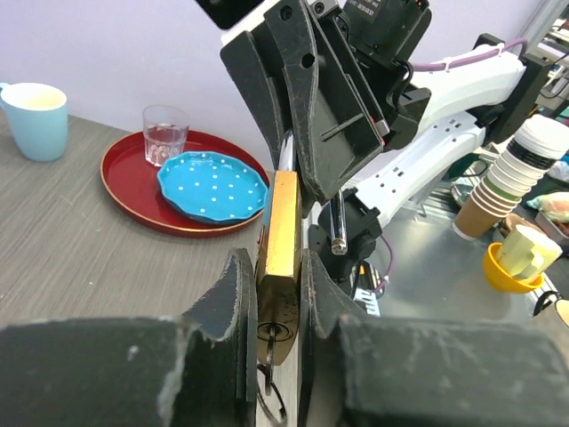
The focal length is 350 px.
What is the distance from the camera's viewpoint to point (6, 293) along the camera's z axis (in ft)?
1.325

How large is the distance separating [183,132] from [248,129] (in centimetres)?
16.8

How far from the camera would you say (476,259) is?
76.3cm

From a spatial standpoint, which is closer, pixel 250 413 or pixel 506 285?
pixel 250 413

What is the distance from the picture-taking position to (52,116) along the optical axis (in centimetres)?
53.0

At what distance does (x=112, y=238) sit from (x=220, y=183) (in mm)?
221

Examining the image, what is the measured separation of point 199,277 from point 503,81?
46.5 centimetres

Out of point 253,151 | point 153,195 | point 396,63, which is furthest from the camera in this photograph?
point 253,151

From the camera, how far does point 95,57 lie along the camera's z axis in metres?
0.667

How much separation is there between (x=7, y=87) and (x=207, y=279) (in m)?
0.421

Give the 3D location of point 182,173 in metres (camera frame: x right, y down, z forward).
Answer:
(-0.189, -0.076, 0.642)

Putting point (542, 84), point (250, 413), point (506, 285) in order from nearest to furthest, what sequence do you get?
point (250, 413) < point (542, 84) < point (506, 285)

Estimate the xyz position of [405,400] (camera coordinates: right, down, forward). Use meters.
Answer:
(0.010, 0.016, 0.030)

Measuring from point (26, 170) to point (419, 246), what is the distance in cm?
73.1

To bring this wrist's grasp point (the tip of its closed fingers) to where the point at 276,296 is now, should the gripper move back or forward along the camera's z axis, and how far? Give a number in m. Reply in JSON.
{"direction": "back", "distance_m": 0.034}

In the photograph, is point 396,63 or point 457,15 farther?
point 457,15

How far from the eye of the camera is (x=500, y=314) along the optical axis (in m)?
0.647

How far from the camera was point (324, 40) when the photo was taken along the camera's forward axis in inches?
7.55

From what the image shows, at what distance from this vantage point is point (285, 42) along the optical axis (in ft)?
0.607

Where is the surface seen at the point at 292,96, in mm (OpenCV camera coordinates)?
(4, -60, 175)

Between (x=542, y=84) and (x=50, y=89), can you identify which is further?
(x=50, y=89)

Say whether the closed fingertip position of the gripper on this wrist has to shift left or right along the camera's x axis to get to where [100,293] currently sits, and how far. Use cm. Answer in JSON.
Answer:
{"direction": "left", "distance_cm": 23.1}

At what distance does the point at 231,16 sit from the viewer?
22.4 cm

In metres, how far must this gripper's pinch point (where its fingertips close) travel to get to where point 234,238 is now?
0.443

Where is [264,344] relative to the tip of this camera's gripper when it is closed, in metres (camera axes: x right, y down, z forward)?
(-0.004, 0.030, -0.018)

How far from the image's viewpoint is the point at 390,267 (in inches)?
25.26

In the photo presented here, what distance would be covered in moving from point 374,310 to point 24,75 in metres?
0.808
